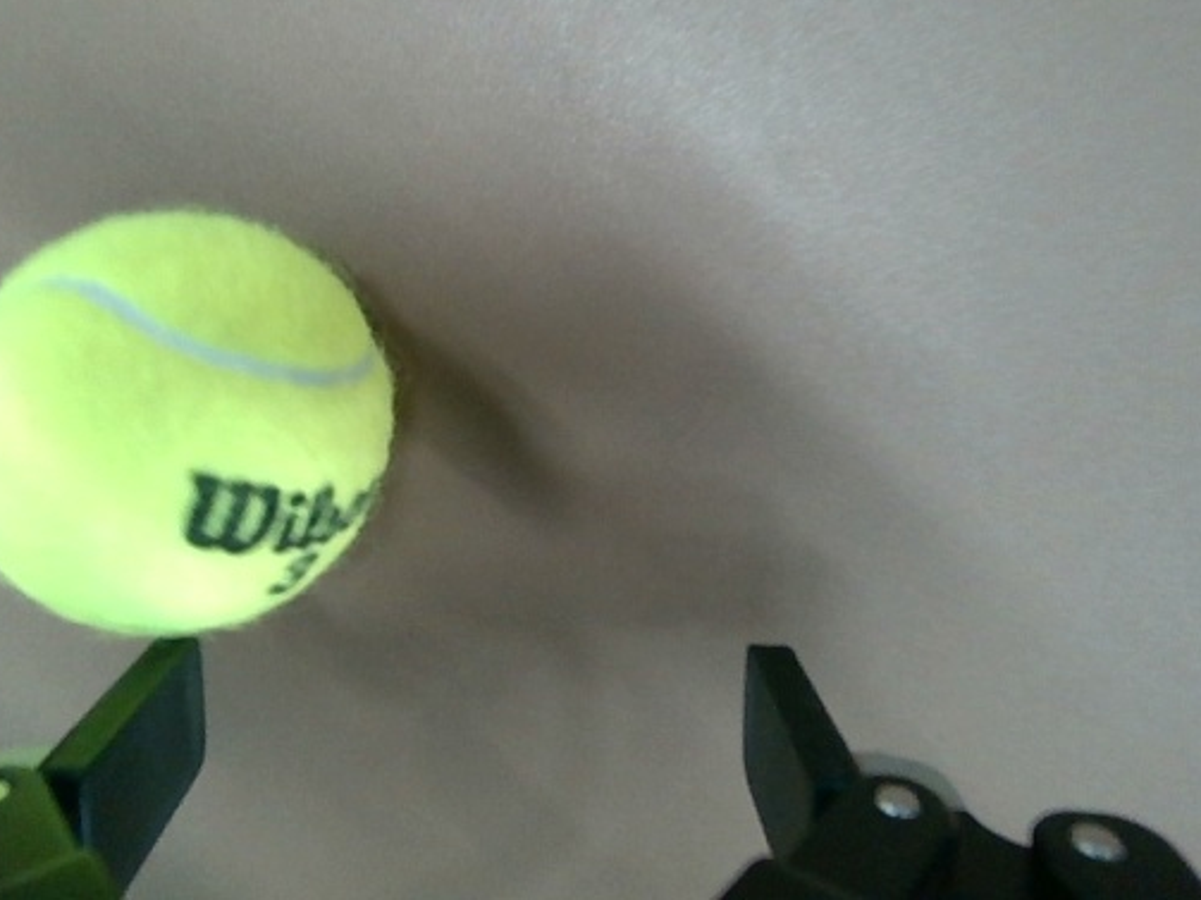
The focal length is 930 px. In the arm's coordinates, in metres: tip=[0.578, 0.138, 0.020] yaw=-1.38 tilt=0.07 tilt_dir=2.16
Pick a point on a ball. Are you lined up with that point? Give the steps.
Ball: at (165, 447)
Where the gripper would land: (496, 610)
Offset right in the image ≈ -0.036 m
Offset up in the image ≈ 0.051 m
Image right, in the arm's axes = (cos(yaw), sin(yaw)) = (cos(-1.38), sin(-1.38)) = (0.190, -0.982)
Image up, in the arm's axes = (-sin(yaw), cos(yaw)) = (0.982, 0.190)
Move = offset right × image right + offset up × image up = -0.036 × (0.190, -0.982) + 0.051 × (0.982, 0.190) = (0.043, 0.045) m
New position = tip + move = (0.578, 0.138) + (0.043, 0.045) = (0.621, 0.183) m
Distance to move = √(0.043² + 0.045²) = 0.062 m
Lined up (within 0.02 m)? 0.062 ≥ 0.02, so no
